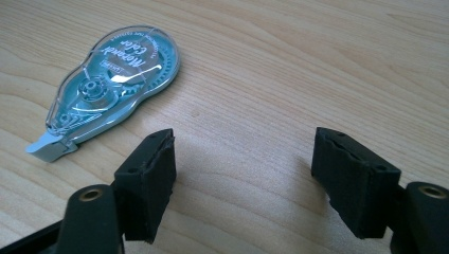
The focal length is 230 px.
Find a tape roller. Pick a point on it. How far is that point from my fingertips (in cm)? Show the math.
Where the fingertips would meet: at (242, 144), depth ≈ 11.2 cm
Tape roller: at (110, 74), depth ≈ 12.4 cm
Forward = object depth − fingertip depth = 12.4 − 11.2 = 1.2 cm
Right of the fingertips ≈ -7.0 cm
Down from the fingertips ≈ -3.7 cm
Straight-line distance = √(forward² + right² + down²) = √(1.2² + (-7.0)² + (-3.7)²) = 8.0 cm
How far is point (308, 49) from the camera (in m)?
0.150
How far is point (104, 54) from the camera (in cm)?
12.9
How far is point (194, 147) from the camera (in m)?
0.114
